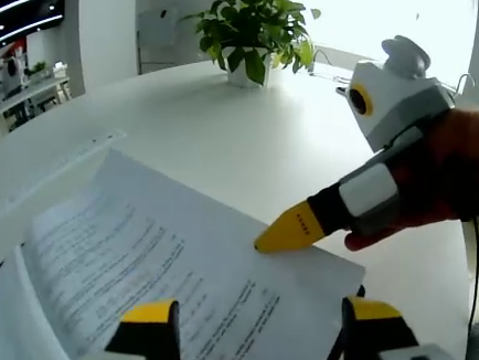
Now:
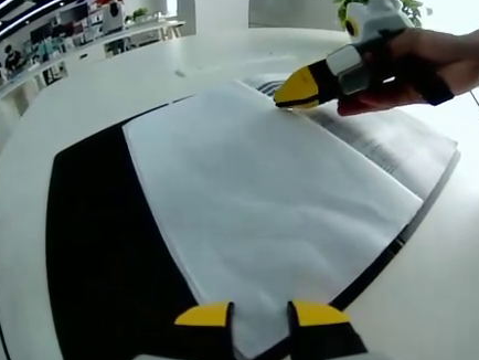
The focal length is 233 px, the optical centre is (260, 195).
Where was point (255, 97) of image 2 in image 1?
[23, 292]
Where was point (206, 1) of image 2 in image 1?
[92, 49]
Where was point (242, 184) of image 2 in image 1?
out of view
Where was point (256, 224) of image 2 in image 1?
out of view
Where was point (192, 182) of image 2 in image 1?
out of view
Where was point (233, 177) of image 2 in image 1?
out of view
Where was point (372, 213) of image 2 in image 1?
out of view
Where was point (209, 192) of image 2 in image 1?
out of view
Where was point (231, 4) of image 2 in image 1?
[117, 48]
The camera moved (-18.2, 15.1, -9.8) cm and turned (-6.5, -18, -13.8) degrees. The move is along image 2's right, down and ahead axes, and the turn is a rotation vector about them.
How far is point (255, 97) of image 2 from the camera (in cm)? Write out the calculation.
In image 1: (23, 292)
Lens distortion: too large to triangulate
Estimated depth ~ 28.4 cm
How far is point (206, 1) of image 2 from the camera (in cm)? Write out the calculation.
In image 1: (92, 49)
Lens distortion: too large to triangulate
Estimated depth ~ 190.8 cm
